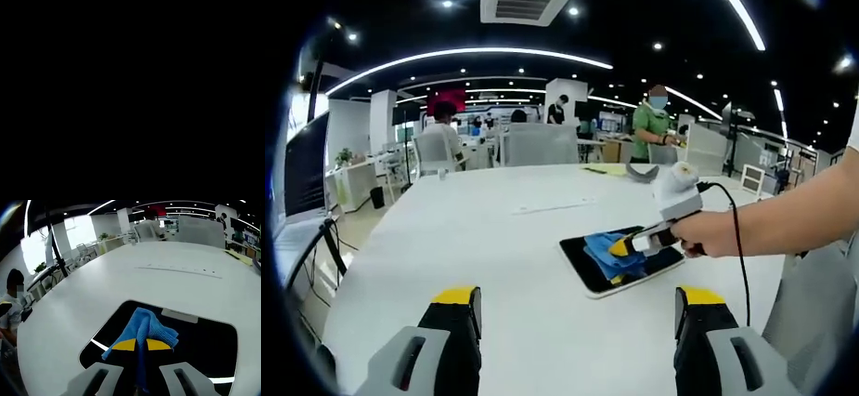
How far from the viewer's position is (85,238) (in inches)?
152.87

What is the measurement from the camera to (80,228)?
3477 mm

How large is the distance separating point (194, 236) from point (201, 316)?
0.84 metres

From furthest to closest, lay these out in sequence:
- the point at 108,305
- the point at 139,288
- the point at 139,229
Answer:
the point at 139,229 > the point at 139,288 > the point at 108,305

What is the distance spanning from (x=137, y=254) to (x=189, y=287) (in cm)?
39.1

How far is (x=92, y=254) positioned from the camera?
3508 mm

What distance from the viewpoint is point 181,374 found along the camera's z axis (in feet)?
0.15

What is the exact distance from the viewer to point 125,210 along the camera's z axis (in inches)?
160.81

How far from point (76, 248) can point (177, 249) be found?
187.62 inches

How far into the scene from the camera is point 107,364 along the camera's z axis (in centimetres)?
5.8

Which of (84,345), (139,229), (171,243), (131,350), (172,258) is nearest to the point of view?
(131,350)

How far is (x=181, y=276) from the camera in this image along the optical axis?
0.25 meters

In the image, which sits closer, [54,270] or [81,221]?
[54,270]

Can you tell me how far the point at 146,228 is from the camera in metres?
1.37

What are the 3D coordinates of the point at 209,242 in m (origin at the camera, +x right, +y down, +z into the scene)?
(0.672, -0.485, 0.544)

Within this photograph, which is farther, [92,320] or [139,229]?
[139,229]

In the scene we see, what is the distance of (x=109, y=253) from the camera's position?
28.33 inches

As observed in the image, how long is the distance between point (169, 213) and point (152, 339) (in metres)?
7.09

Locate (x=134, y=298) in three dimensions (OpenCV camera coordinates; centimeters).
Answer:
(0.9, 0.0, 21.9)

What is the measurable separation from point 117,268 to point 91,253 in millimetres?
3779

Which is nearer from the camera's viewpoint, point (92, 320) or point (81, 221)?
point (92, 320)

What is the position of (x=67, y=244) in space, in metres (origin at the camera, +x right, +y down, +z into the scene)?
(-2.924, -2.408, 3.332)

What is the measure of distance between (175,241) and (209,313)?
247.0 cm
